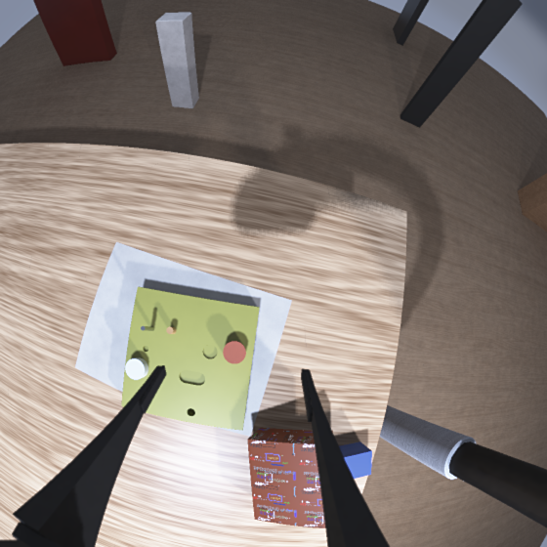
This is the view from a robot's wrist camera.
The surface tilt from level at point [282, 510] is 26°.
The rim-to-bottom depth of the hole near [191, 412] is 0.6 in.
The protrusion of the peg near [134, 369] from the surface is 0.6 in.
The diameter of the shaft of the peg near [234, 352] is 1.1 in.
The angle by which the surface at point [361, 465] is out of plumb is 90°.
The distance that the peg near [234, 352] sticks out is 0.8 in.
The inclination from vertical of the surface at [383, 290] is 90°.
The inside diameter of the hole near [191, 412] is 0.4 in.
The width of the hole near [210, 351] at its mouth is 0.7 in.
